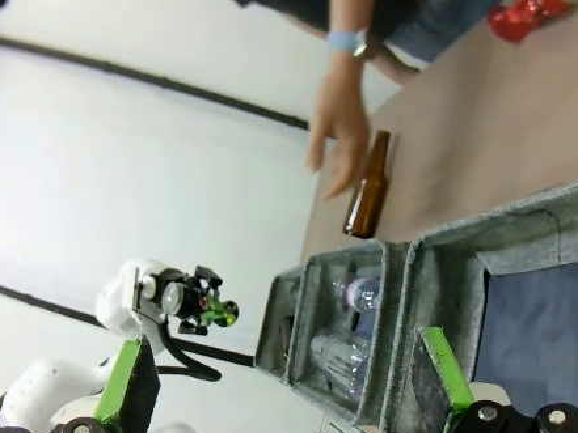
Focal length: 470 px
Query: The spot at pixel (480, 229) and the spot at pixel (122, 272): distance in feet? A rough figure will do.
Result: approx. 2 ft
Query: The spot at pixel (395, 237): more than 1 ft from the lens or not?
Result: yes
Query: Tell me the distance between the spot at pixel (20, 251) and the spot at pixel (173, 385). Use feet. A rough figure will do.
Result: approx. 2 ft
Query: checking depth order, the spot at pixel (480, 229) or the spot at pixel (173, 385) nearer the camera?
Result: the spot at pixel (480, 229)
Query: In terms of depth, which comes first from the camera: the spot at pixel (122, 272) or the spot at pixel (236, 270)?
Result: the spot at pixel (122, 272)
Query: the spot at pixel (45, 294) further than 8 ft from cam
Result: no
